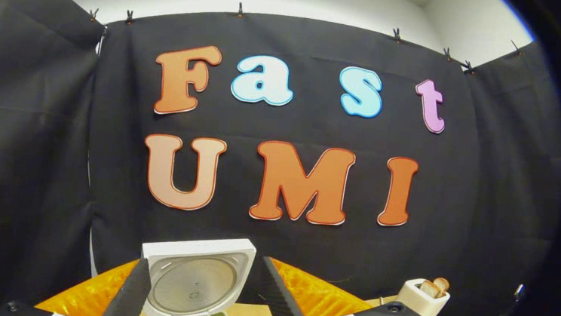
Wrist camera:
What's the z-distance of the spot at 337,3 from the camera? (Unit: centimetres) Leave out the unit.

103.8

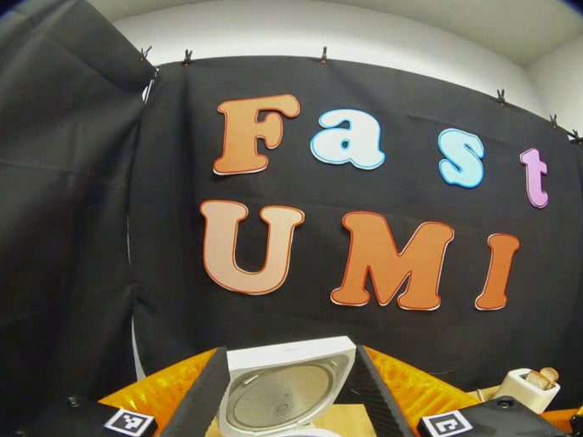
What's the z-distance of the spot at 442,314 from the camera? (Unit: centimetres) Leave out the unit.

72.3

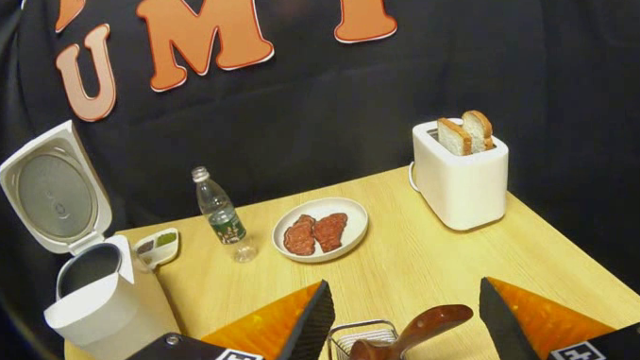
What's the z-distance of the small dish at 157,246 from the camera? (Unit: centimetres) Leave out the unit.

70.5

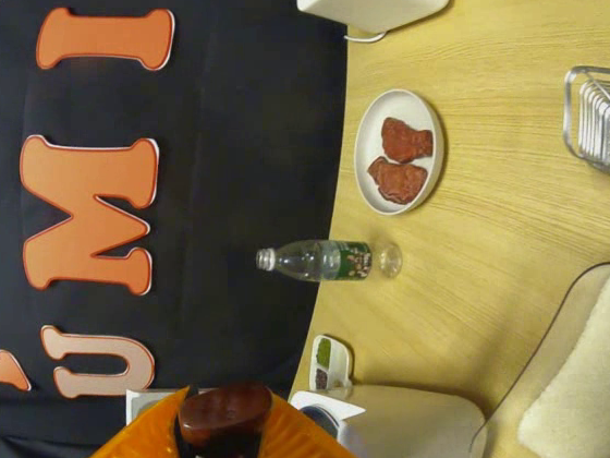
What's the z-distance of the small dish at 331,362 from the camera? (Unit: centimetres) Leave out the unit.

66.6

